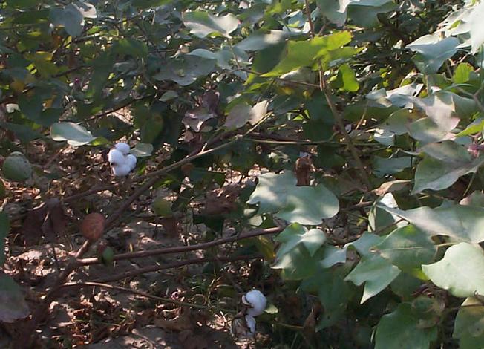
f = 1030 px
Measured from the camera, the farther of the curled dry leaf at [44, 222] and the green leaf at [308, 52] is the curled dry leaf.
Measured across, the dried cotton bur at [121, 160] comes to 0.05 m.
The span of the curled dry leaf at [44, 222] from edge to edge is 0.06 m.
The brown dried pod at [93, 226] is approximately 0.04 m in width.
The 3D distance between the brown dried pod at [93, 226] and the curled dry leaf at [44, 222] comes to 0.08 m.
